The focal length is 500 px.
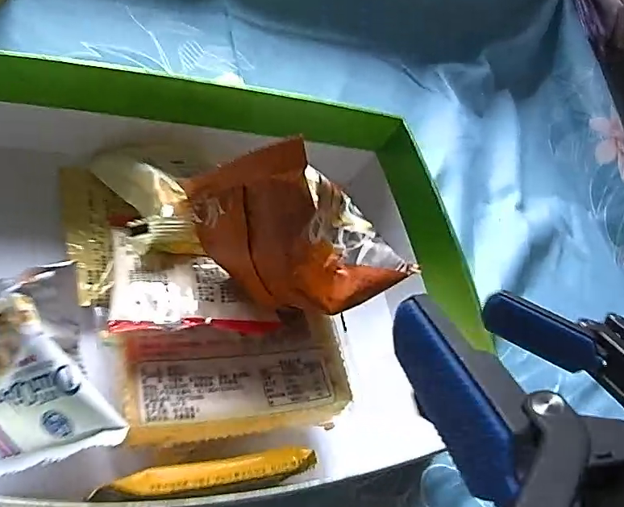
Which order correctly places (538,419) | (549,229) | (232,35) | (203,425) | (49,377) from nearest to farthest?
(538,419) < (49,377) < (203,425) < (232,35) < (549,229)

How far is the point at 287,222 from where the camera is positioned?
18.3 centimetres

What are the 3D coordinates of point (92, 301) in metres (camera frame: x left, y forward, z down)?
(0.105, 0.224, 0.026)

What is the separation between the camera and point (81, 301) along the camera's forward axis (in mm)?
221

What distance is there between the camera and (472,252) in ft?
1.264

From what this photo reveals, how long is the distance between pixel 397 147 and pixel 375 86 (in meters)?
0.154

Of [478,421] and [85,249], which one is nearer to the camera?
[478,421]

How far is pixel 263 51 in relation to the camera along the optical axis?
389mm

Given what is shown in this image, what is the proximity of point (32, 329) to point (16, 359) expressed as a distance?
1.5 centimetres

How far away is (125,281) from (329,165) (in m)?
0.180

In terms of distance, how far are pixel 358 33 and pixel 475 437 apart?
0.466 meters

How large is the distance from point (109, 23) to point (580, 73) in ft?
2.051

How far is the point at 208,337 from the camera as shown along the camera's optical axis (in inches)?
8.08

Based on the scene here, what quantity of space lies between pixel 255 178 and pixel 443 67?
0.414 metres

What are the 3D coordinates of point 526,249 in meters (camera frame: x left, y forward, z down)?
(-0.190, 0.409, 0.004)

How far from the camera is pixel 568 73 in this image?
616mm

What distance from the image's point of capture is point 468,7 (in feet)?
1.755

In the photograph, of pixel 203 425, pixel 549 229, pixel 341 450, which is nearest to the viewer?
pixel 203 425

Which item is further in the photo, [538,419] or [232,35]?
[232,35]

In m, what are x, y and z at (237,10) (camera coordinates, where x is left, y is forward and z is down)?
(0.061, 0.399, -0.216)

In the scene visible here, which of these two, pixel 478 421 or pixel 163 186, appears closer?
pixel 478 421

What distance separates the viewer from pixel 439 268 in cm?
28.6

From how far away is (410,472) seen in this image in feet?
0.889
